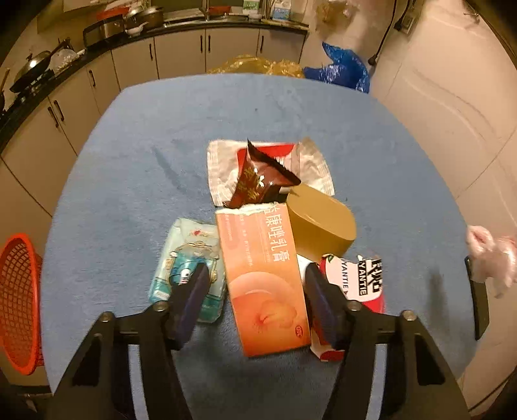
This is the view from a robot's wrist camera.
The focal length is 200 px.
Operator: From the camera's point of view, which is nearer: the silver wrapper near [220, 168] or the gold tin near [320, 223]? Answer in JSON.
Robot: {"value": "gold tin"}
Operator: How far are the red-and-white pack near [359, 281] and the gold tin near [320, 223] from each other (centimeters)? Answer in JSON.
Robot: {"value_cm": 5.0}
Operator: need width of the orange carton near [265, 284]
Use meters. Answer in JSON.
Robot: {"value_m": 0.045}
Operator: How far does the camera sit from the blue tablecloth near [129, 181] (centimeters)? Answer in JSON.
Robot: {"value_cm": 19.5}
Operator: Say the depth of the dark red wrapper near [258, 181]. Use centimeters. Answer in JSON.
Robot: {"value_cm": 15.0}
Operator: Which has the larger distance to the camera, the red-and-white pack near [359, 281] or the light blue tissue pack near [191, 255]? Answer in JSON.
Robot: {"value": "light blue tissue pack"}
